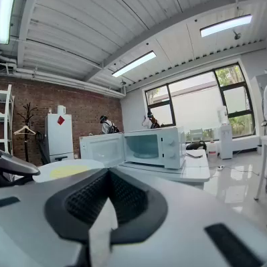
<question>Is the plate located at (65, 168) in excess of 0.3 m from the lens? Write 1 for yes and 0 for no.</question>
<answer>0</answer>
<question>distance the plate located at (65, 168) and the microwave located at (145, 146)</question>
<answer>0.80 m</answer>
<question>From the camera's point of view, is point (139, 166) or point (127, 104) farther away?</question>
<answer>point (127, 104)</answer>
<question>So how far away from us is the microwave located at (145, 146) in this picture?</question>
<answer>0.95 m</answer>
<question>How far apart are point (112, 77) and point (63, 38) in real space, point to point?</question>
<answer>1.86 m</answer>
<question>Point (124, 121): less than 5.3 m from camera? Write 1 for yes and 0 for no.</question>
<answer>1</answer>
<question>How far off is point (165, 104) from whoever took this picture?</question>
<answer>3.28 m</answer>
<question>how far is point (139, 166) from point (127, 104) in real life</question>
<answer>3.48 m</answer>
